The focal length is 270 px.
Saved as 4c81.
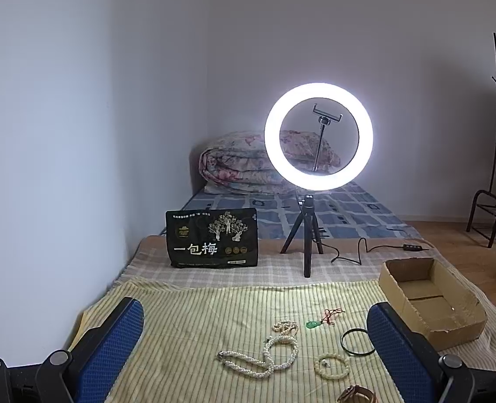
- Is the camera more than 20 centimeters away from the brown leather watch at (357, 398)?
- Yep
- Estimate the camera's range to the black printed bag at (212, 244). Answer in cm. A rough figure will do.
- 67 centimeters
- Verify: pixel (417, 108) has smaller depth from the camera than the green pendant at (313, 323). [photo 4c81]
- Nope
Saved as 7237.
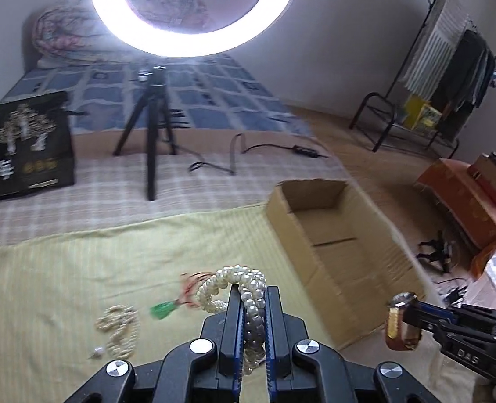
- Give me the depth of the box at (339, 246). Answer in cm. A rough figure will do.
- 43 centimeters
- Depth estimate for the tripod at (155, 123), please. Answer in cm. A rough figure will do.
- 37 centimeters
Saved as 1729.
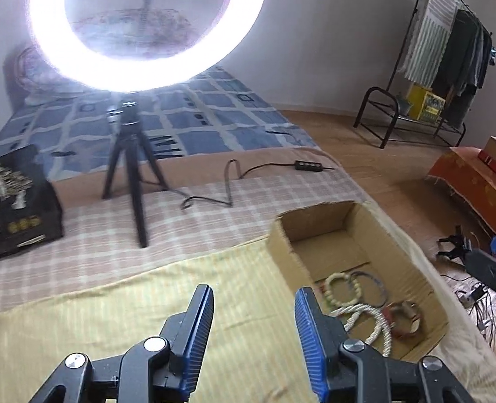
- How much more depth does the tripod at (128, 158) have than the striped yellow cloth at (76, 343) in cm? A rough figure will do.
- 10 centimeters
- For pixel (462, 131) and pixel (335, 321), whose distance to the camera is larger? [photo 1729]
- Pixel (462, 131)
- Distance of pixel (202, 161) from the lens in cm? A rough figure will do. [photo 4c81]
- 136 centimeters
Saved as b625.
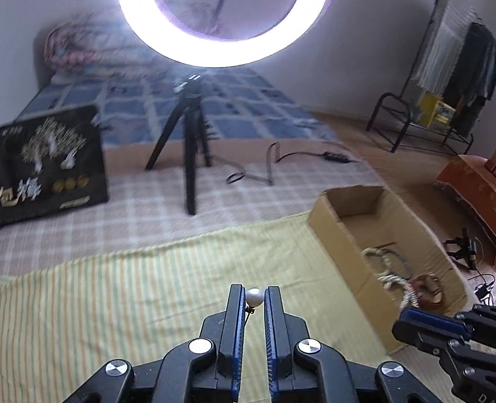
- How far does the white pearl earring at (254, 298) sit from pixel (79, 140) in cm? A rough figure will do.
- 33 centimeters
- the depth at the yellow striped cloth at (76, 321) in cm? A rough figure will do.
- 23 centimeters
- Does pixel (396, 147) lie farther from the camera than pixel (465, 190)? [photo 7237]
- Yep
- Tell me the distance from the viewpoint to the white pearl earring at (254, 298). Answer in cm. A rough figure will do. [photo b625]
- 11 centimeters
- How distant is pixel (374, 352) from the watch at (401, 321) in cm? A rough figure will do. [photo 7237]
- 13 centimeters
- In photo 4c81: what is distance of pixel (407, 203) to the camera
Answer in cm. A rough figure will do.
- 188 centimeters
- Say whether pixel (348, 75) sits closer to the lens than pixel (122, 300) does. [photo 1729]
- Nope
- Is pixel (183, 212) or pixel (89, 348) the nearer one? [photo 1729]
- Pixel (89, 348)
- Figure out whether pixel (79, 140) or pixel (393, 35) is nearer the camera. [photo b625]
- Pixel (79, 140)
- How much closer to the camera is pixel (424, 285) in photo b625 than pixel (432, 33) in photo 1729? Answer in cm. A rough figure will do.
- 97 centimeters
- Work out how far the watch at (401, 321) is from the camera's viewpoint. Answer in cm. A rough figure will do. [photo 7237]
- 21 centimeters
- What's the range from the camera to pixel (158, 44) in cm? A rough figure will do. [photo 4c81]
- 83 centimeters
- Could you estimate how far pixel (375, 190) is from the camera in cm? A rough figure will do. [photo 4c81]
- 187 centimeters
